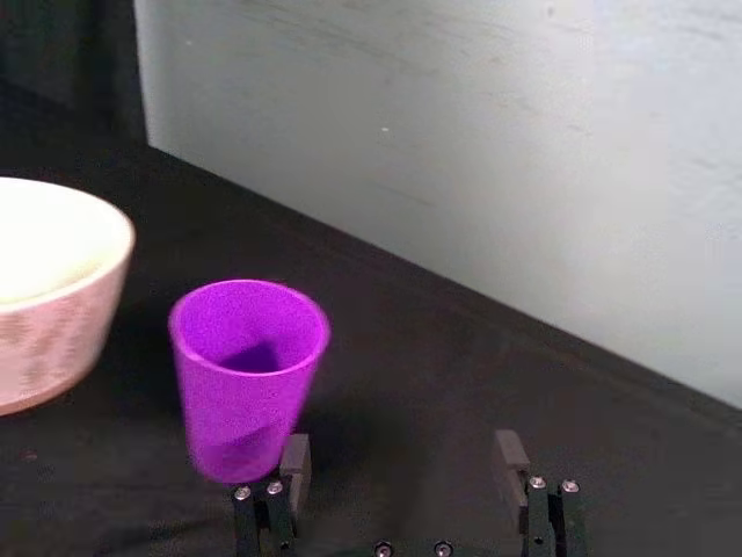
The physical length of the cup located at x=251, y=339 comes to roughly 9.7 cm.
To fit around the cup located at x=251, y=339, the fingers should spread 5.9 cm.
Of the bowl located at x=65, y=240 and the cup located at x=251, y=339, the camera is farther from the bowl.
